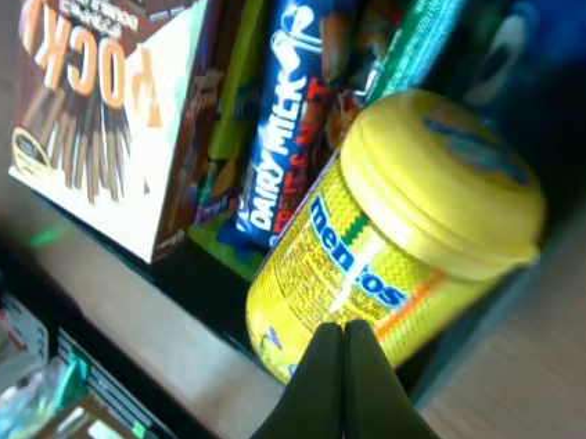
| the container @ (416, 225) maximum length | 9.7 centimeters |
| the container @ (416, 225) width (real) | 5.3 centimeters |
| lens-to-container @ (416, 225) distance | 10.2 centimeters |
